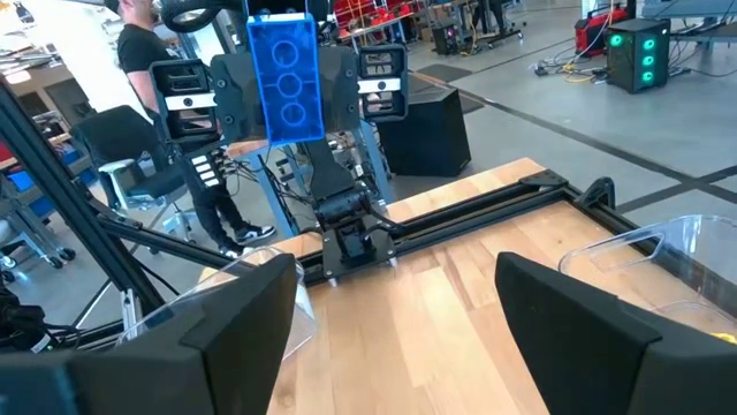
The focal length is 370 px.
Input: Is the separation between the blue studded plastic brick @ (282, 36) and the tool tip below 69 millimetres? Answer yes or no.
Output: no
